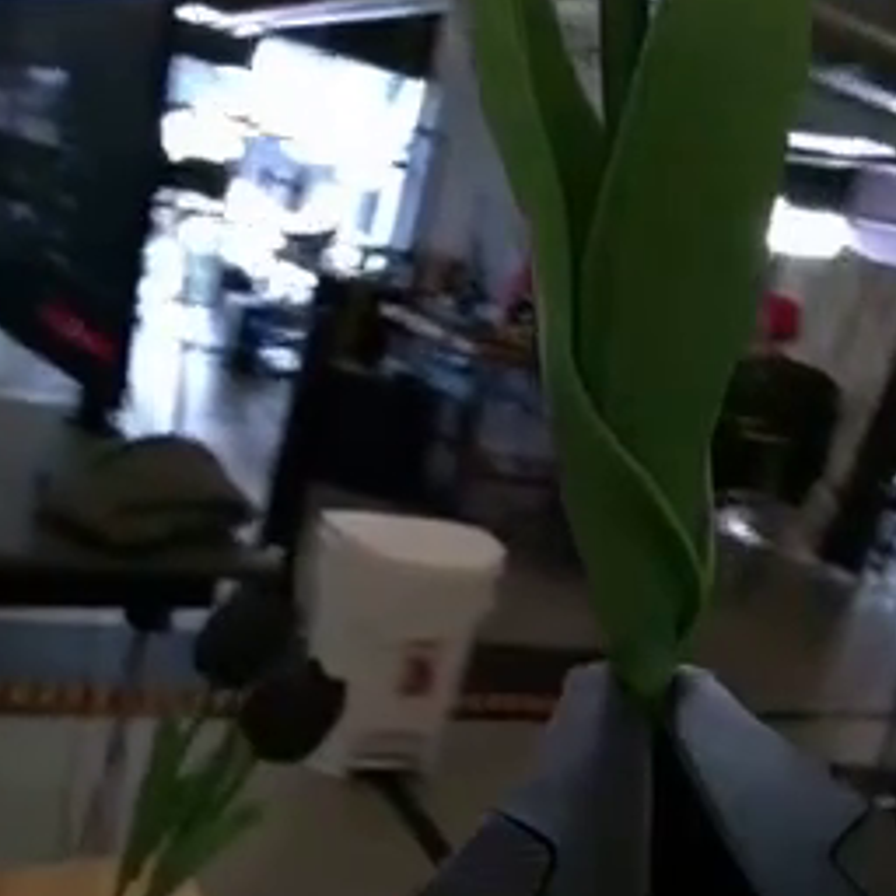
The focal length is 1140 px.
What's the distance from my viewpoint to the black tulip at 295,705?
47.6 cm
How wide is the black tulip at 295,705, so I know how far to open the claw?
4.5 cm
